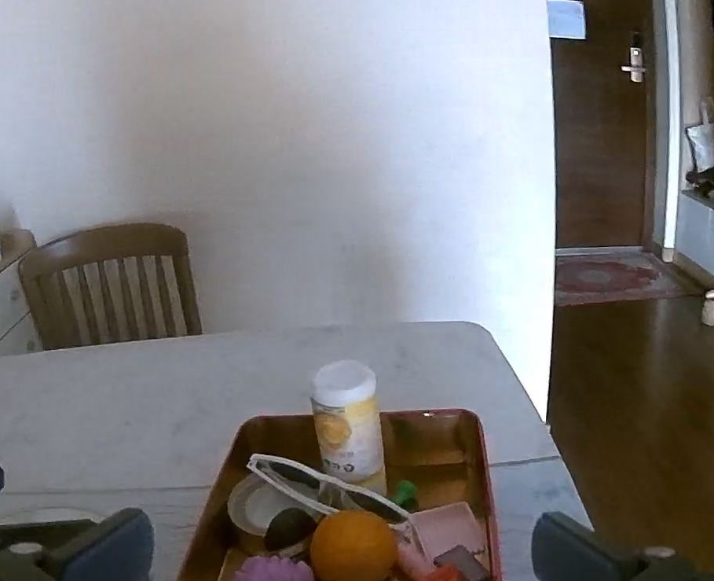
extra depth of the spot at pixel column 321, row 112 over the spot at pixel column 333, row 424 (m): 0.88
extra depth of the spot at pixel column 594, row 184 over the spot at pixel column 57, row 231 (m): 1.56
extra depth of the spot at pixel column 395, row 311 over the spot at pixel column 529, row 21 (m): 0.26
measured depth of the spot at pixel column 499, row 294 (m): 1.43
